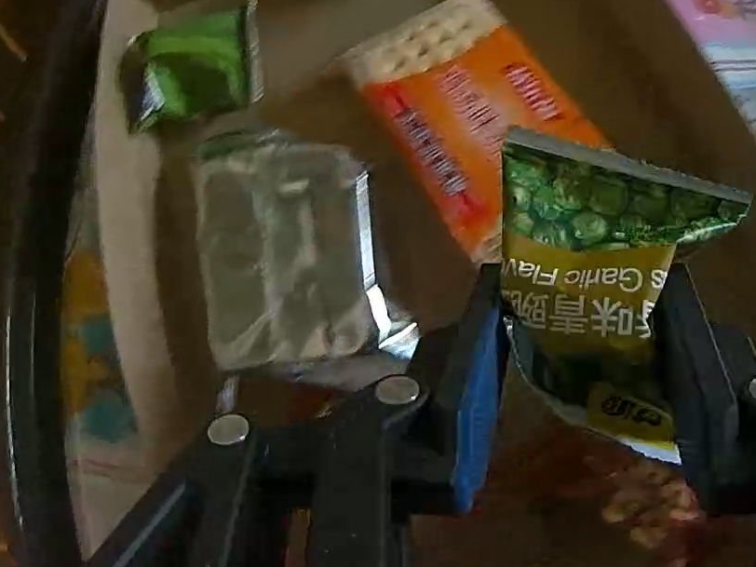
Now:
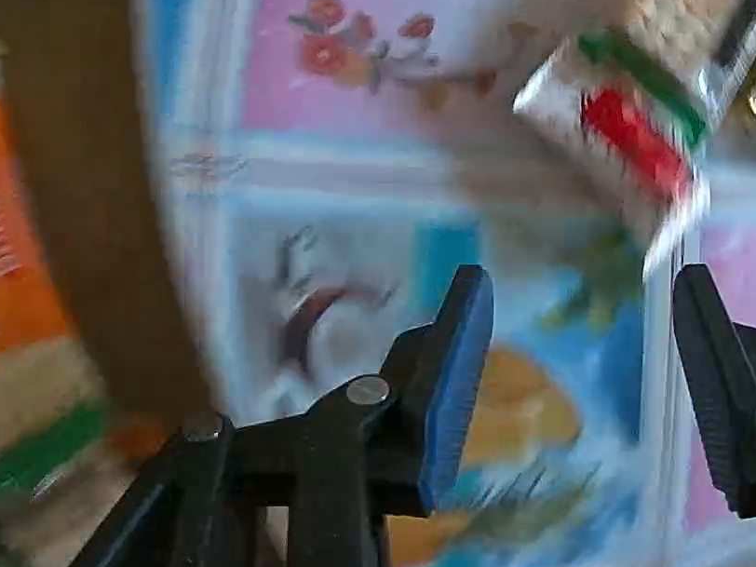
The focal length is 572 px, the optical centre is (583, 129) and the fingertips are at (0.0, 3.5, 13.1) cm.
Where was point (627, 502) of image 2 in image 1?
out of view
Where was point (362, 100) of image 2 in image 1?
[740, 23]
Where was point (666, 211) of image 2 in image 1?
out of view
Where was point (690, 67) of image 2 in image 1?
out of view
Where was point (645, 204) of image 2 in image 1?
out of view
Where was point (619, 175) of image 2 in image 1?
out of view
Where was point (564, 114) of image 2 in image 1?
out of view
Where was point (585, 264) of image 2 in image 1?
out of view
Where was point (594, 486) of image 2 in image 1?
out of view
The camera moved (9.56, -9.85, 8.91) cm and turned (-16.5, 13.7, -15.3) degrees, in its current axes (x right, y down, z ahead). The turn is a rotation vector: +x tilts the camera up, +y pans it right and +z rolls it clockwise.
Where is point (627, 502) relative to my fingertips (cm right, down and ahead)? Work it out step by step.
Match in image 1: out of view, so can't triangulate
Estimated depth: about 17.1 cm
Right of the camera: about 1.5 cm
Down from the camera: about 13.2 cm
From the fingertips = (right, down, depth) - fingertips = (1.5, 13.2, 17.1) - (0.0, 3.5, 13.1) = (1.5, 9.7, 4.0) cm
Would closing now pinch that exact spot? no
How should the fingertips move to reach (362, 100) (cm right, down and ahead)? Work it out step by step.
Match in image 1: (740, 23)
Lens distortion: too large to triangulate
Estimated depth: about 15.4 cm
Right of the camera: about -6.3 cm
Down from the camera: about -0.8 cm
From the fingertips = (right, down, depth) - fingertips = (-6.3, -0.8, 15.4) - (0.0, 3.5, 13.1) = (-6.3, -4.3, 2.3) cm
Would closing now pinch that exact spot? no
